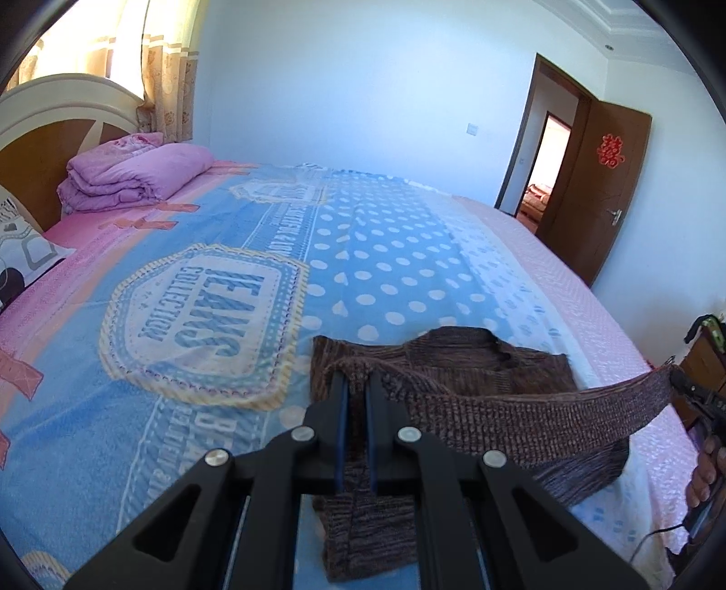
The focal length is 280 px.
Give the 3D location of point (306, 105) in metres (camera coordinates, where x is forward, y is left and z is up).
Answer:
(1.617, 0.350, 1.488)

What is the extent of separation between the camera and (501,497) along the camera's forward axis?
0.158ft

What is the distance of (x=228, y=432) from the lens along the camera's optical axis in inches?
9.07

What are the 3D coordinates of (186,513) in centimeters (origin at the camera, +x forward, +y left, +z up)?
(4.5, 4.2, -5.1)

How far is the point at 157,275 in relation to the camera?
0.39 m

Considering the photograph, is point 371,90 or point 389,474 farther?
point 371,90

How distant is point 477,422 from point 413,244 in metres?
0.56

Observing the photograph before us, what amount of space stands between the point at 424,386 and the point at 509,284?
1.848ft

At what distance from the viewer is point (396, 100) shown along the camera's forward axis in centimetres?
162.5

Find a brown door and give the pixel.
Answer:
(603, 191)

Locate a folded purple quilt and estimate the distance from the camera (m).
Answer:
(132, 177), 0.551 m

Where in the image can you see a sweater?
[490,408]

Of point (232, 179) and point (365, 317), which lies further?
point (232, 179)

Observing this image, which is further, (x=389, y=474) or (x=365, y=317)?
(x=365, y=317)

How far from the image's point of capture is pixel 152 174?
0.59 metres

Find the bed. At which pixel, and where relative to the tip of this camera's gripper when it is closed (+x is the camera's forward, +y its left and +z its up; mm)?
(386, 253), offset (447, -67, 150)

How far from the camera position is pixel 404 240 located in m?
0.65

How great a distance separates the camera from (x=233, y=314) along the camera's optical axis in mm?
358

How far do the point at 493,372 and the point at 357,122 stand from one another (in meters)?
2.02

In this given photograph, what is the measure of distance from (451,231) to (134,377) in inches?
32.06

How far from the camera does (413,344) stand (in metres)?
0.36
